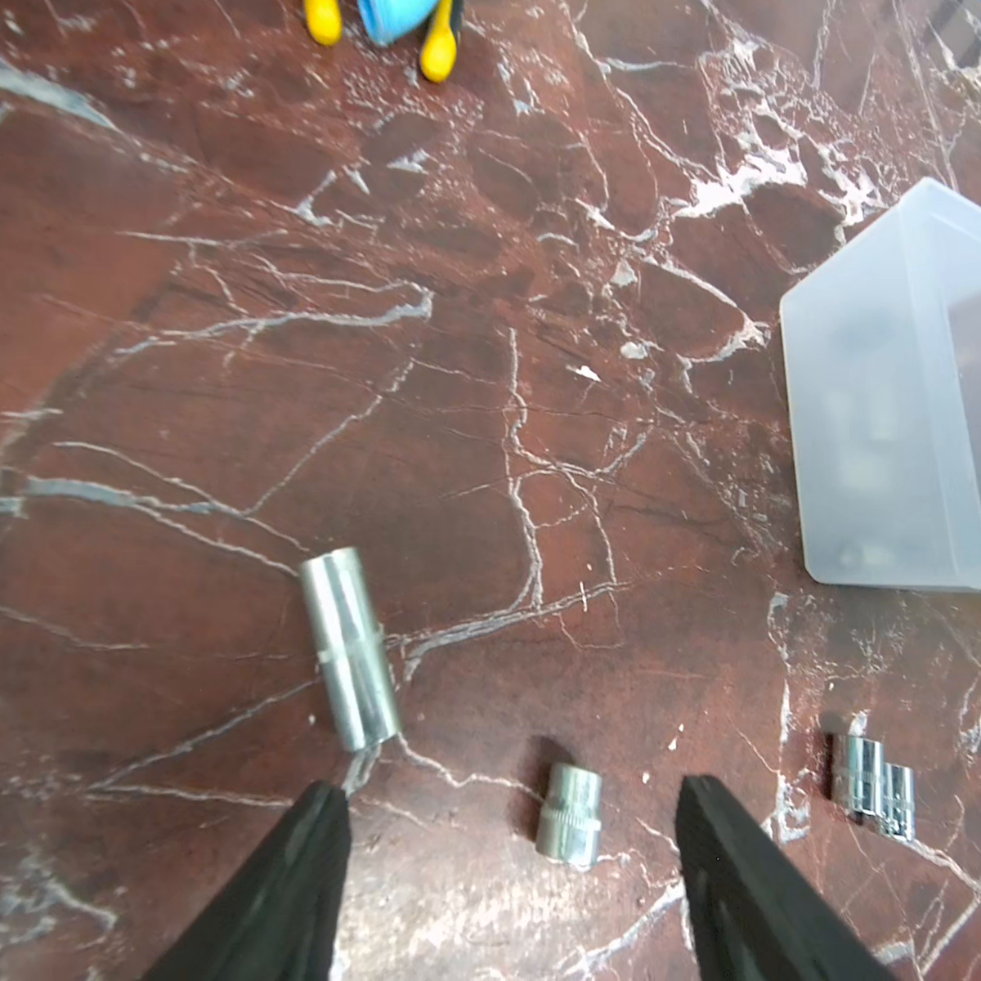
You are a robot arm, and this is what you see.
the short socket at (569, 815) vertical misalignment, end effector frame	Down: 6.3 cm
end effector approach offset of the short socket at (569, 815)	4.0 cm
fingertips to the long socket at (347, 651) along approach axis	4.7 cm
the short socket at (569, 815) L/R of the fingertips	Right
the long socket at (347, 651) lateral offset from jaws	Left: 4.2 cm
